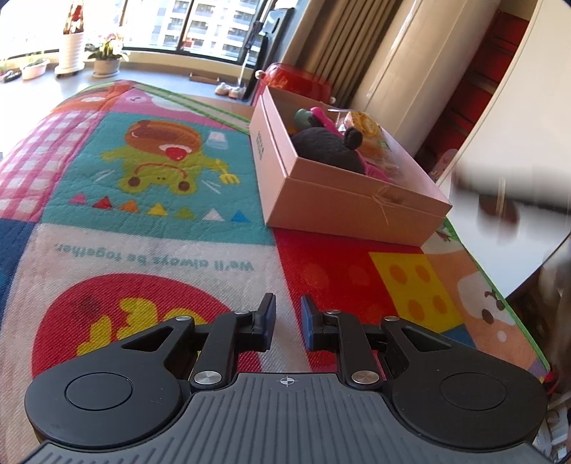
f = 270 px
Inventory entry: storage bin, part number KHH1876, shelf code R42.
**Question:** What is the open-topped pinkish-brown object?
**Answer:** A box

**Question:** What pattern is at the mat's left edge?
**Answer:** There is a pink and white checked pattern at the left edge.

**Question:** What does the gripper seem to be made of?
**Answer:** It seems to be made of black plastic.

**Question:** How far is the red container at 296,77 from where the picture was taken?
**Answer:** It's 30.8 inches away.

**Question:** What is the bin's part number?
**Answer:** The bin's part number is KHH1876.

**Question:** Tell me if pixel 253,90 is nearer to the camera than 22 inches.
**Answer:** No.

